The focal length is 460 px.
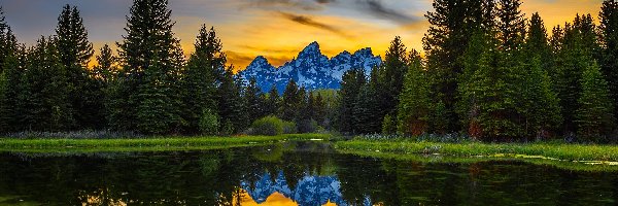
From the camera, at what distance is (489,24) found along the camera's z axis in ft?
189

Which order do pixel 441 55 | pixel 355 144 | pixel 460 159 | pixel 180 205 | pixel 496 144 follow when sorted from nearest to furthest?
pixel 180 205 < pixel 460 159 < pixel 496 144 < pixel 355 144 < pixel 441 55

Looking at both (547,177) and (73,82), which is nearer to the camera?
(547,177)

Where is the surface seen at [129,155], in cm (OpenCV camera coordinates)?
(-1392, 403, 3566)

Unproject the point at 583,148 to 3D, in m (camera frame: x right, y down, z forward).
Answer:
(18.68, 3.12, 31.33)

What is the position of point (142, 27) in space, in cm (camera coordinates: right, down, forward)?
(-2212, -1007, 6122)

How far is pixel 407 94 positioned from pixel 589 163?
26.7m

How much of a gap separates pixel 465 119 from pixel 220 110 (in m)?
37.6

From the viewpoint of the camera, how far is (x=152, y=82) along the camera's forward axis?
180 feet

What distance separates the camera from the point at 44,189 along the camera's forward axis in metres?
16.8

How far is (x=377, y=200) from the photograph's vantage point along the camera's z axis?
15250 mm

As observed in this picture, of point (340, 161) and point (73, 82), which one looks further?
point (73, 82)

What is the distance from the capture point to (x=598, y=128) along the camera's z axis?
42.2 m

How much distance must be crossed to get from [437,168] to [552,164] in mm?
7715

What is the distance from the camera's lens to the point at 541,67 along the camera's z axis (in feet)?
163

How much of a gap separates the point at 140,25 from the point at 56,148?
24.5 m

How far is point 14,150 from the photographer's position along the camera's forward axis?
128ft

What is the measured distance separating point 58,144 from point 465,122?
1555 inches

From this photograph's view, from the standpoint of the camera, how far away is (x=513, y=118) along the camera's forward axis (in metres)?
43.6

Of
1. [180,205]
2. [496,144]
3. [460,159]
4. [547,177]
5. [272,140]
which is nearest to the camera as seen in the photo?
[180,205]

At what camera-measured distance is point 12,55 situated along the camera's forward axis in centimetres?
6100

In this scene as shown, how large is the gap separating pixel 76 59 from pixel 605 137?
2472 inches

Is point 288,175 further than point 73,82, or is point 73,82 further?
point 73,82
